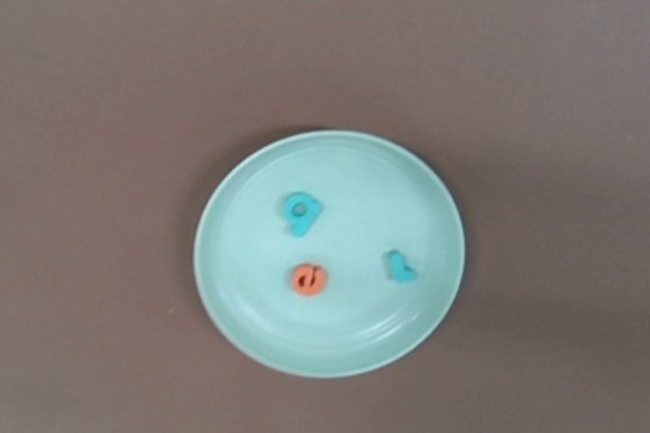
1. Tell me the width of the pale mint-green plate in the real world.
199 millimeters
